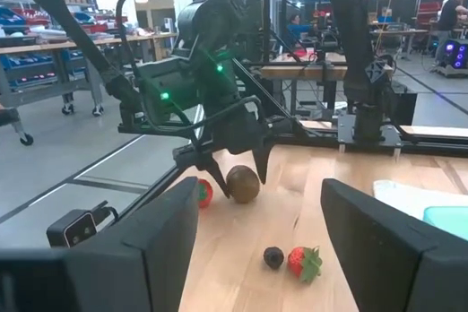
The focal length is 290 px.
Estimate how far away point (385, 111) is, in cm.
59.0
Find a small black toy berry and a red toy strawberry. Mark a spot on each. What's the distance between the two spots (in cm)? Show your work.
Small black toy berry: pixel (273, 253), depth ≈ 33.0 cm
Red toy strawberry: pixel (304, 261), depth ≈ 30.8 cm
Offset in the image plane ≈ 3.1 cm
Depth offset = 33.0 - 30.8 = 2.2 cm
Straight-line distance = √(offset in the image plane² + depth offset²) = √(3.1² + 2.2²) = 3.8 cm
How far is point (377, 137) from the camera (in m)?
0.610
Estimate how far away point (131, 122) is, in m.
0.791
